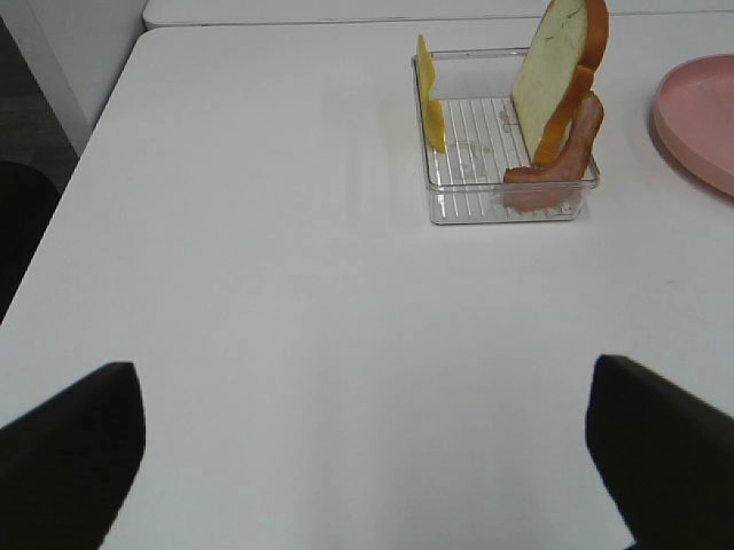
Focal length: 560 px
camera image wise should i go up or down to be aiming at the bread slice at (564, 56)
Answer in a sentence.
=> As shown by the wrist cam, the gripper reaches the bread slice at (564, 56) in aim by moving up.
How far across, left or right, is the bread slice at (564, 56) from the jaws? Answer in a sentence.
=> Lining my fingers up with the bread slice at (564, 56) takes a sideways move of 16.8 centimetres right.
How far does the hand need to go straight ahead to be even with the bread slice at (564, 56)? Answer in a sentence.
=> The along-axis distance from the fingertips to the bread slice at (564, 56) works out to 38.6 centimetres.
